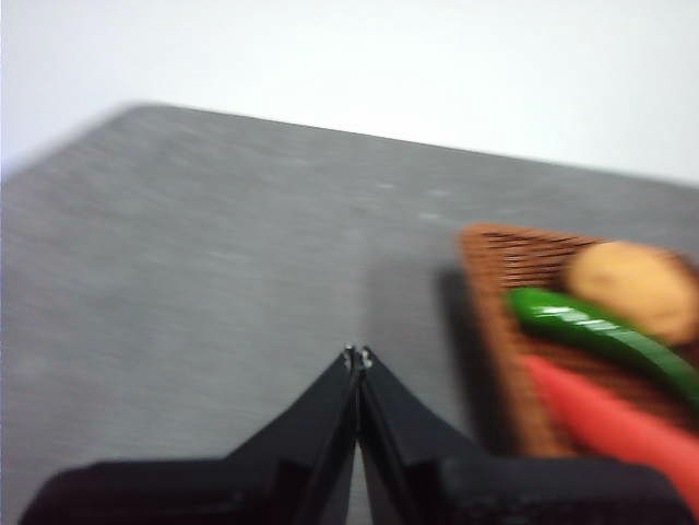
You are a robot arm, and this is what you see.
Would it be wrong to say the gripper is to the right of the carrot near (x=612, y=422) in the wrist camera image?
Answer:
Yes
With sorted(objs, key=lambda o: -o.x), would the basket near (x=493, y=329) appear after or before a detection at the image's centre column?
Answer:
Before
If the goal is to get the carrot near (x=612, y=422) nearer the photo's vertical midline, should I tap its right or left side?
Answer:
Right
